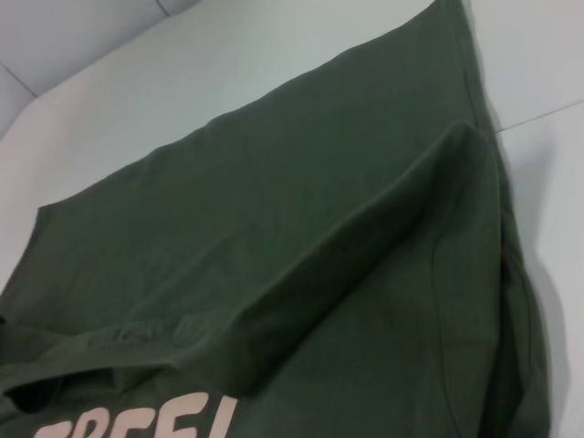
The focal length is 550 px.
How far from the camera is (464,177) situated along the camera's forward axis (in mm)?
325

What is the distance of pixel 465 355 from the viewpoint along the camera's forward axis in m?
0.26

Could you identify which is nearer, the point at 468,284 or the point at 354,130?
the point at 468,284

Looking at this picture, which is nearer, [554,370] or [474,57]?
[554,370]

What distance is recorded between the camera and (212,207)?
47.7 centimetres

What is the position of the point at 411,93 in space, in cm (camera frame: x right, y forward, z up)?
(8.7, 42.3, 9.8)

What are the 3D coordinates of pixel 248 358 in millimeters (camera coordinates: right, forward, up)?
(-27, 312, -77)

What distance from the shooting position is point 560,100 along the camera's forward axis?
338 millimetres

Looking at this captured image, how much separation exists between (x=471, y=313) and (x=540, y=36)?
9.02 inches

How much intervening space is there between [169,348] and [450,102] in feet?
0.85

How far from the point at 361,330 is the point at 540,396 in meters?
0.10

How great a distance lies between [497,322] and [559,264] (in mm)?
44

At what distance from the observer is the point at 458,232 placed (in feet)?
1.00

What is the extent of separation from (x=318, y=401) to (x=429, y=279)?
0.09 metres

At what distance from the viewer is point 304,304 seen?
0.32m

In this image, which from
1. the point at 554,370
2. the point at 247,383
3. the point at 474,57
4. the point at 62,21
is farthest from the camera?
the point at 62,21

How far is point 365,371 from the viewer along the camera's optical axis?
27.9 centimetres

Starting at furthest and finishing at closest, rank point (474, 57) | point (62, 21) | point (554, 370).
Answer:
1. point (62, 21)
2. point (474, 57)
3. point (554, 370)

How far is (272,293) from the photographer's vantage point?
315 millimetres

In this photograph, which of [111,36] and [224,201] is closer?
[224,201]

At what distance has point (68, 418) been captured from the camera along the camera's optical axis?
392 millimetres

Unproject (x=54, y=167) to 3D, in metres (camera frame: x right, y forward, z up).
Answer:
(-0.342, 0.787, 0.076)

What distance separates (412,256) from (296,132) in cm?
20.7
